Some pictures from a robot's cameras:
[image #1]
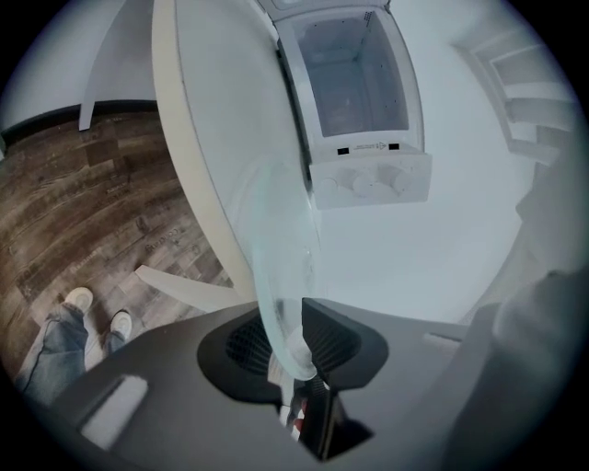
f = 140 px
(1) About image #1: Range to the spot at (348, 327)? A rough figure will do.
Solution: That's 61 mm.
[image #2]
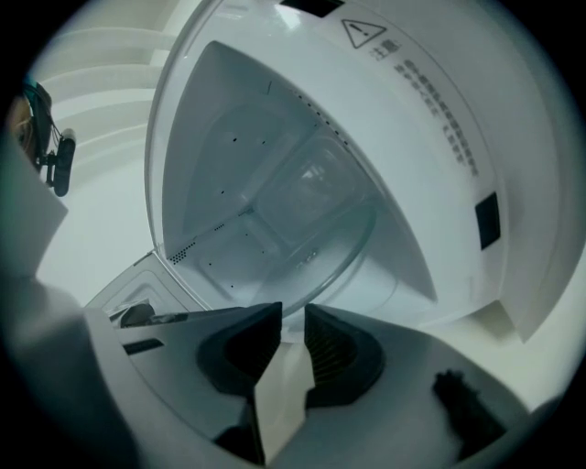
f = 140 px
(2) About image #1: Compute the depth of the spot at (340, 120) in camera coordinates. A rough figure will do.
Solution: The camera is 209 mm from the spot at (340, 120).
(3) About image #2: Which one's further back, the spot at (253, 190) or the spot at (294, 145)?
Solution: The spot at (253, 190), by depth.
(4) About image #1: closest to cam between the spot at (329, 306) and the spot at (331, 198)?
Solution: Pretty sure it's the spot at (329, 306).
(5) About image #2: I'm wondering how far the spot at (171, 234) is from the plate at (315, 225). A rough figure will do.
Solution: The distance is about 293 mm.
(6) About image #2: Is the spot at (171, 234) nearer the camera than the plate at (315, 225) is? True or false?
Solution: true
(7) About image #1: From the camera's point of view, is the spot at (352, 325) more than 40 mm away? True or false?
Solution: true
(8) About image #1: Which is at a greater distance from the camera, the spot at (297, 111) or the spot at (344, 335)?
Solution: The more distant is the spot at (297, 111).
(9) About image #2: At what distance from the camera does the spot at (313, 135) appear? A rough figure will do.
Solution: The spot at (313, 135) sits about 235 mm away.
